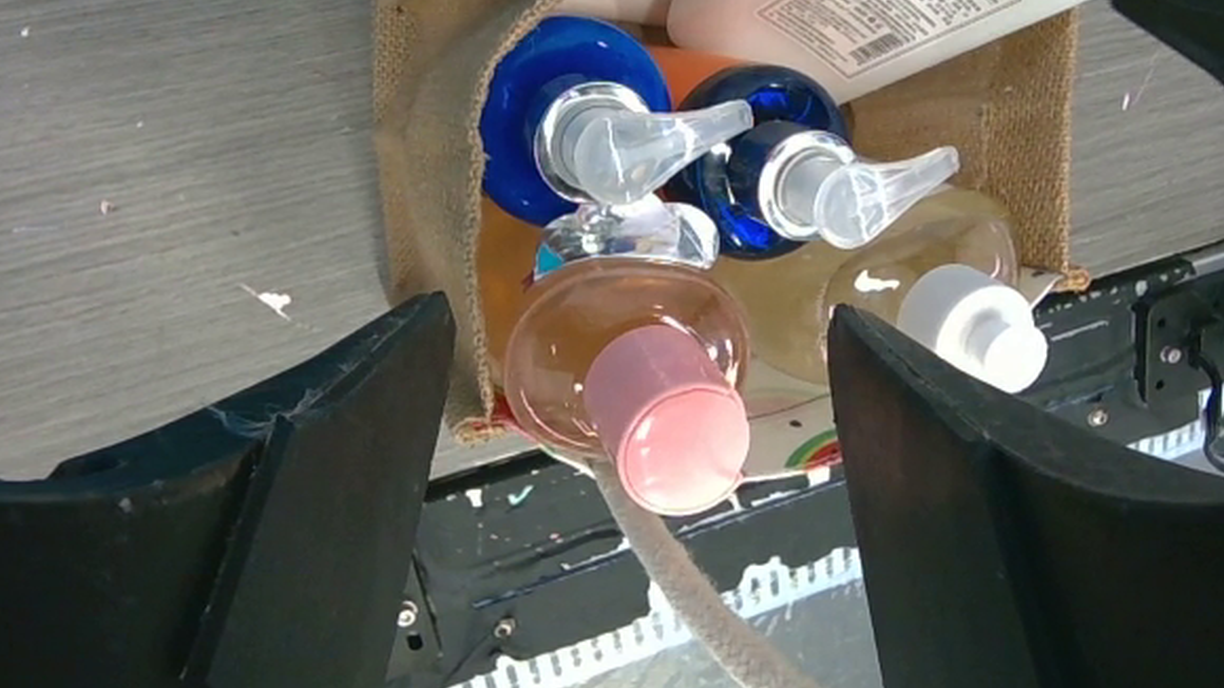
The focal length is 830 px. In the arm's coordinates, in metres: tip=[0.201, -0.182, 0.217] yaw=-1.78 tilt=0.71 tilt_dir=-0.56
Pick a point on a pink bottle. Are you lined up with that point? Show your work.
Pink bottle: pixel (629, 347)
Going straight down, the gripper lands at: (576, 245)
Gap right in the picture ≈ 0.005 m
Gap up in the picture ≈ -0.016 m
Picture right, in the arm's axes = (cos(yaw), sin(yaw)) = (cos(-1.78), sin(-1.78)) = (-0.208, -0.978)
Picture up, in the arm's axes = (-sin(yaw), cos(yaw)) = (0.978, -0.208)
Move = gap right * picture right + gap up * picture up = 0.005 * (-0.208, -0.978) + (-0.016) * (0.978, -0.208) = (-0.017, -0.002) m
Target = tip + move = (0.201, -0.182) + (-0.017, -0.002) = (0.184, -0.184) m
Length of the move = sqrt((-0.017)^2 + (-0.002)^2) = 0.017 m
Lined up (within 0.02 m)? 0.017 < 0.02, so yes
